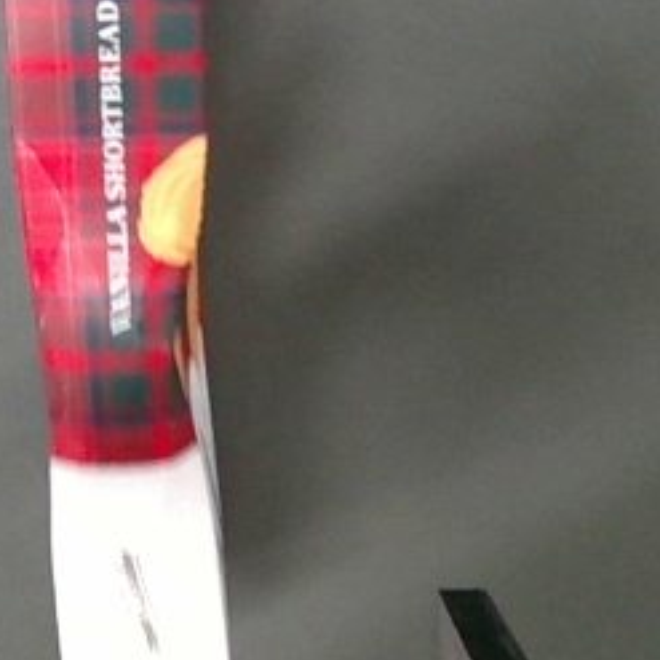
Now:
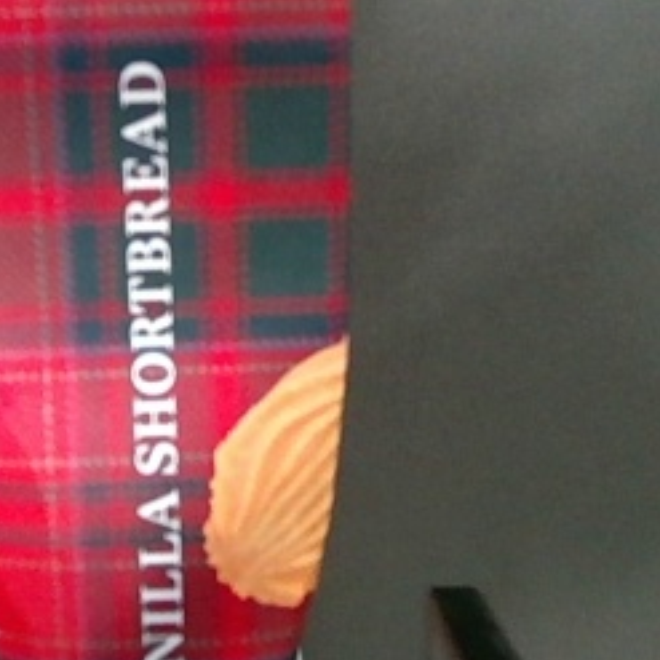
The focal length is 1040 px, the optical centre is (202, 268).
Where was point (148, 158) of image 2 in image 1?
[110, 46]
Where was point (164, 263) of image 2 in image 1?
[118, 97]
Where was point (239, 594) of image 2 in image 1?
[155, 258]
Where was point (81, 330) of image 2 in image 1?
[79, 129]
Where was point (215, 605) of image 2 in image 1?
[143, 263]
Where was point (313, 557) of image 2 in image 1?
[193, 243]
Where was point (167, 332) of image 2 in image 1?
[119, 130]
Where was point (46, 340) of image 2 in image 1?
[63, 134]
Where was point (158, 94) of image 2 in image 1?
[115, 16]
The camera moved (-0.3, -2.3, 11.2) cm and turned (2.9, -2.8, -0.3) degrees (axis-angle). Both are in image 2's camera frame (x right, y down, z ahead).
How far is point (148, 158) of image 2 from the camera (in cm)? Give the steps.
In image 1: (110, 46)
Lens distortion: small
Without the rotation = (110, 46) rotated by (-2.9, 2.8, 0.3) degrees = (163, 101)
Parallax in y = 101 - 158 = -57 px
Pixels from centre = 101 - 268 = -167 px
Depth = (focal length * move down - pixels from centre * move ahead) / parallax = (1040 * (-2.3) - (-167) * 11.2) / (-57) = (-2392 - (-1870.4)) / (-57) = -521.6 / (-57) = 9.2 cm
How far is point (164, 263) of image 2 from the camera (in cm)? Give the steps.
In image 1: (118, 97)
Lens distortion: small
Without the rotation = (118, 97) rotated by (-2.9, 2.8, 0.3) degrees = (170, 151)
Parallax in y = 151 - 263 = -112 px
Pixels from centre = 151 - 268 = -117 px
Depth = (focal length * move down - pixels from centre * move ahead) / parallax = (1040 * (-2.3) - (-117) * 11.2) / (-112) = (-2392 - (-1310.4)) / (-112) = -1081.6 / (-112) = 9.7 cm
